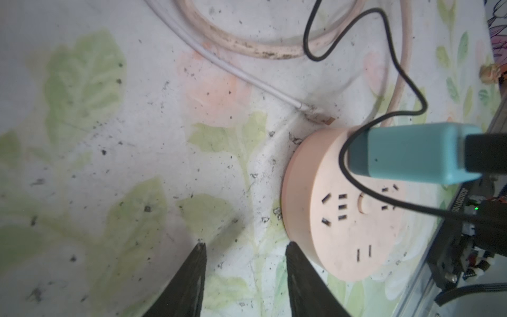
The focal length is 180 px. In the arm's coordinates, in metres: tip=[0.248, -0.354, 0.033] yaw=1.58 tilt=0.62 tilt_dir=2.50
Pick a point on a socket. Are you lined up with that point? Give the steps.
Socket: at (342, 226)
Where the gripper would land if lowered vertically: (232, 237)
Error right in the picture ≈ 0.065 m
Error up in the picture ≈ 0.006 m
Picture right, in the arm's axes = (cos(yaw), sin(yaw)) = (cos(1.58), sin(1.58)) = (-0.009, 1.000)
Picture up, in the arm's axes = (-sin(yaw), cos(yaw)) = (-1.000, -0.009)
Move = error right × picture right + error up × picture up = 0.065 × (-0.009, 1.000) + 0.006 × (-1.000, -0.009) = (-0.007, 0.065) m
Goal = tip + move = (0.248, -0.354) + (-0.007, 0.065) = (0.241, -0.289) m
Length of the move = √((-0.007)² + 0.065²) = 0.065 m
Lined up (within 0.02 m)? 0.065 ≥ 0.02, so no
